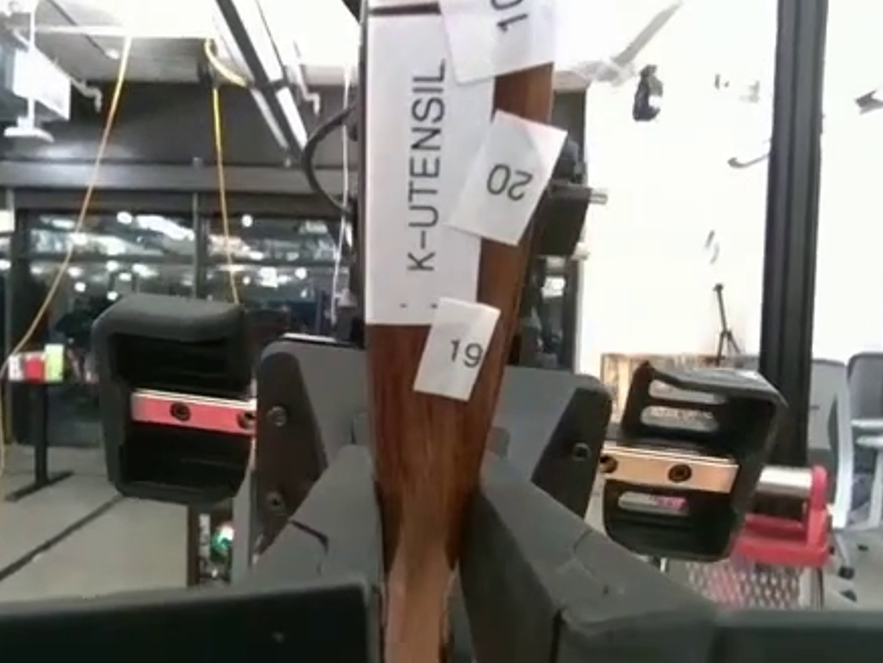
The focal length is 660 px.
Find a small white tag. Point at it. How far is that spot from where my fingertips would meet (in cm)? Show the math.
Where the fingertips would meet: pixel (438, 480), depth ≈ 11.0 cm
Small white tag: pixel (512, 176), depth ≈ 7.1 cm
Ahead = object depth - fingertip depth = 7.1 - 11.0 = -3.9 cm
Right of the fingertips ≈ 0.4 cm
Down from the fingertips ≈ -4.0 cm
Distance = sqrt(ahead^2 + right^2 + down^2) = sqrt((-3.9)^2 + 0.4^2 + (-4.0)^2) = 5.6 cm
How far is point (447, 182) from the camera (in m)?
0.071
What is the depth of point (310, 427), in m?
0.155
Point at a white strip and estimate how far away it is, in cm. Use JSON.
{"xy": [401, 168], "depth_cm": 7.1}
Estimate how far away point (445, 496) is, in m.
0.088
